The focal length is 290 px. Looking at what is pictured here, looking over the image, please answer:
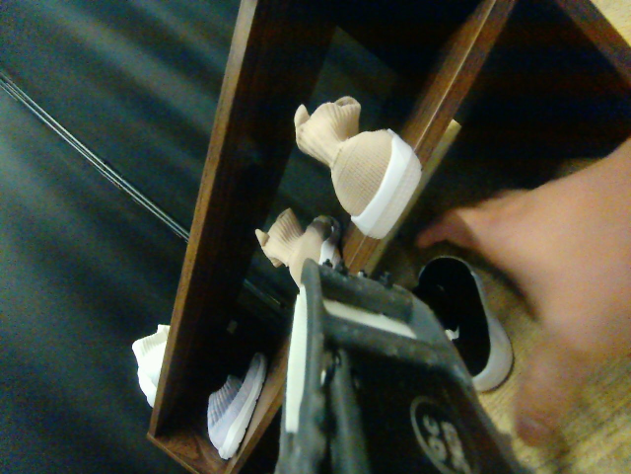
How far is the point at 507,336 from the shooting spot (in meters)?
0.179

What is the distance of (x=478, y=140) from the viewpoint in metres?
0.311

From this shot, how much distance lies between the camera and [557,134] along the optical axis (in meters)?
0.212

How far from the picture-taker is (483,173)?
0.911 feet
